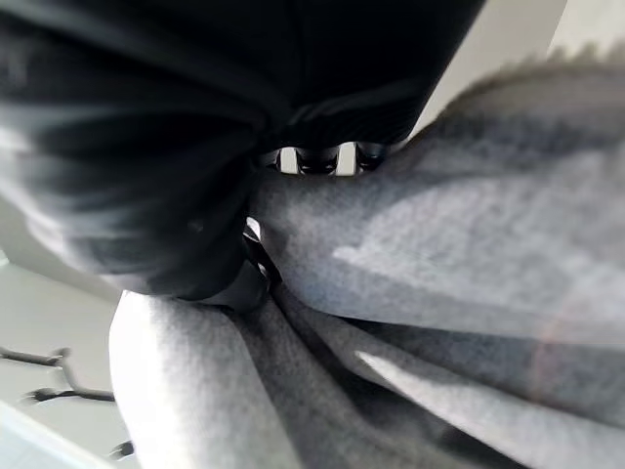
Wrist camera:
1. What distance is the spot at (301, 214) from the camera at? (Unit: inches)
2.9 in
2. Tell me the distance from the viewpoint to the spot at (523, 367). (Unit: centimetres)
6.4 cm
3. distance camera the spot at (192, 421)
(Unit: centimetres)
6.1 cm
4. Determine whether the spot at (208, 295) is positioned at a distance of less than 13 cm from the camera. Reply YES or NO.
YES
